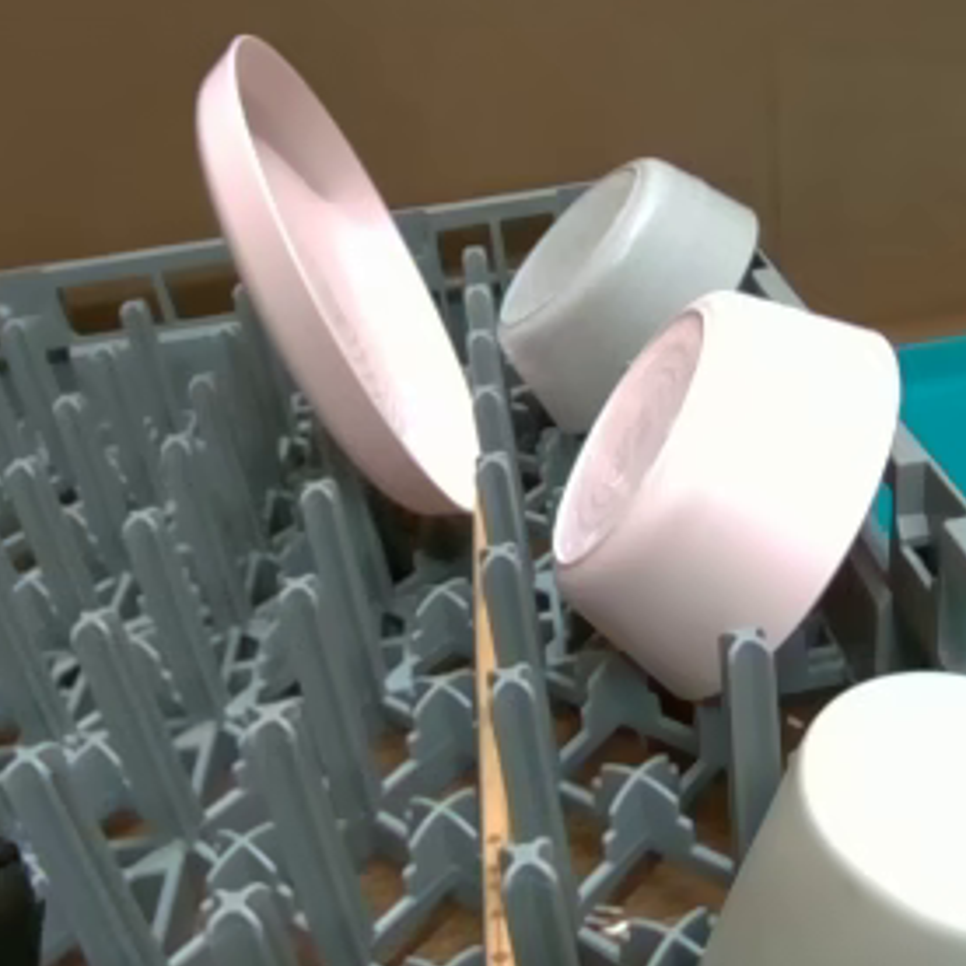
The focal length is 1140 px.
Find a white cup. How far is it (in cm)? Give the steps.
Pixel: (649, 246)
Endpoints: (520, 372), (713, 189)
Span in the image = √((713 - 520)² + (372 - 189)²) = 266 px
Physical span ≈ 10.2 cm
Depth = focal length × physical span / span in the image = 1140 × 10.2 / 266 = 43.7 cm
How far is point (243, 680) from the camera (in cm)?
39.2
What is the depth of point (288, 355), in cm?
33.3
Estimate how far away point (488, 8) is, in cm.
53.1
